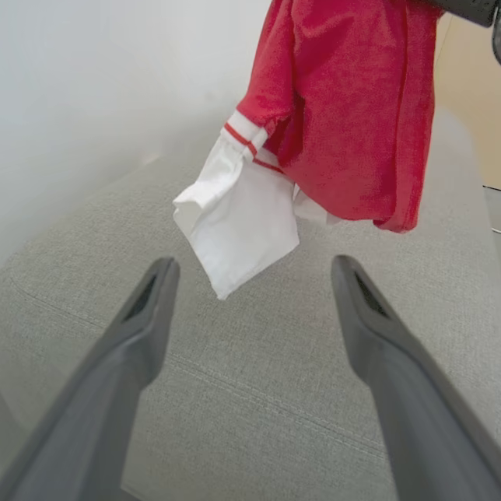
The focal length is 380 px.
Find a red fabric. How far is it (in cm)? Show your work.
Position in the image: (337, 99)
Edge pixels: (253, 65), (432, 88)
Apparent size = √((432 − 253)² + (88 − 65)²) = 180 px
Actual size ≈ 10.5 cm
Depth = focal length × actual size / apparent size = 380 × 10.5 / 180 = 22.2 cm
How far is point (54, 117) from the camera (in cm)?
66.7
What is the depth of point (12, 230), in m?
0.66
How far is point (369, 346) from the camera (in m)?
0.08
